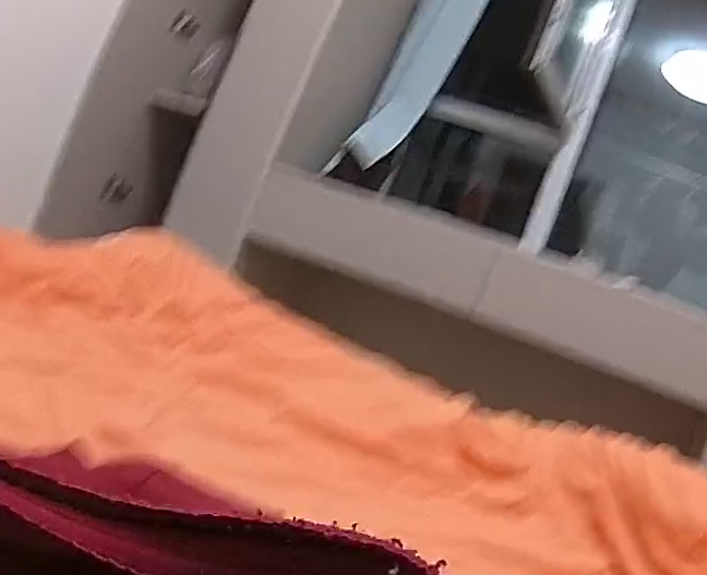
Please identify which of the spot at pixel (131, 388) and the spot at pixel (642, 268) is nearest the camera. the spot at pixel (131, 388)
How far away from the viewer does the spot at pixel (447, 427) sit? 1.11 m
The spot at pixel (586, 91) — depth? 2.67 m
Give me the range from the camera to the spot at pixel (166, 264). 1.56 m
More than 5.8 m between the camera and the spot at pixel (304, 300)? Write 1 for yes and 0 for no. 0
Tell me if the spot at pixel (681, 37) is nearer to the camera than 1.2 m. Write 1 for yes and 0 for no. 0
